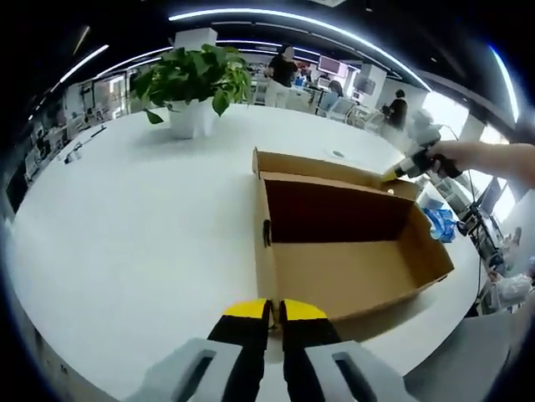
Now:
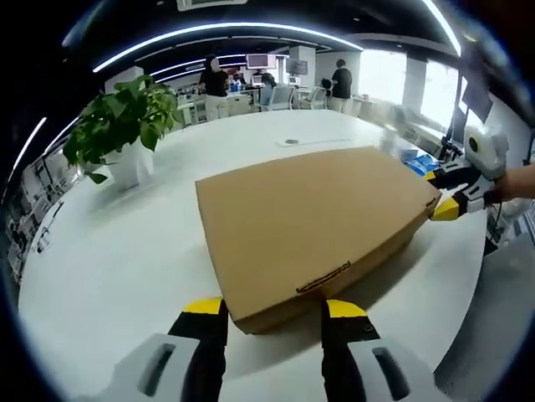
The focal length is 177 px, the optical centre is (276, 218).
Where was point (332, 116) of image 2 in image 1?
[380, 143]
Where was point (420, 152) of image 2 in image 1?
[445, 206]
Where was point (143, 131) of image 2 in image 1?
[217, 96]
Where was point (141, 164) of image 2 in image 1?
[200, 121]
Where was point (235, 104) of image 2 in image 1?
[295, 97]
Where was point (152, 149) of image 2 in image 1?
[219, 114]
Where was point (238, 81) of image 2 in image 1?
[304, 77]
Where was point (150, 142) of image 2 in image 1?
[219, 107]
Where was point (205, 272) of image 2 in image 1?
[237, 229]
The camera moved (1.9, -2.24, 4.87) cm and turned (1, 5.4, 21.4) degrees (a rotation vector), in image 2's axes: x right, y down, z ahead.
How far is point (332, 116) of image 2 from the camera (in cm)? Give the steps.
Match in image 1: (380, 143)
Lens distortion: too large to triangulate
Depth ≈ 85.7 cm
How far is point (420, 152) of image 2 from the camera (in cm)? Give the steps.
Match in image 1: (445, 206)
Lens distortion: too large to triangulate
Depth ≈ 56.3 cm
